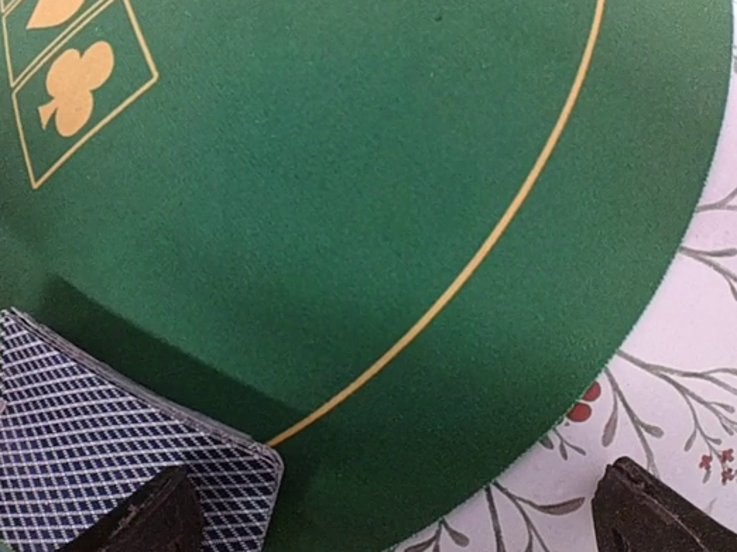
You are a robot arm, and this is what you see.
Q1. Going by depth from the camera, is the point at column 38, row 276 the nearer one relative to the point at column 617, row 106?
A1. No

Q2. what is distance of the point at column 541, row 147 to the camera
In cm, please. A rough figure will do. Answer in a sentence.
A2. I'd estimate 10 centimeters.

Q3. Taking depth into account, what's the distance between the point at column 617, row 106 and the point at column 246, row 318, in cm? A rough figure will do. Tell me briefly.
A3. Roughly 10 centimeters in a straight line.

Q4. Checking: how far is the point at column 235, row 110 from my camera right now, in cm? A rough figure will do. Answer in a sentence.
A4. I'd estimate 11 centimeters.

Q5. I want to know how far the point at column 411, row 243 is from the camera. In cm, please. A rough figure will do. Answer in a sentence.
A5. I'd estimate 10 centimeters.

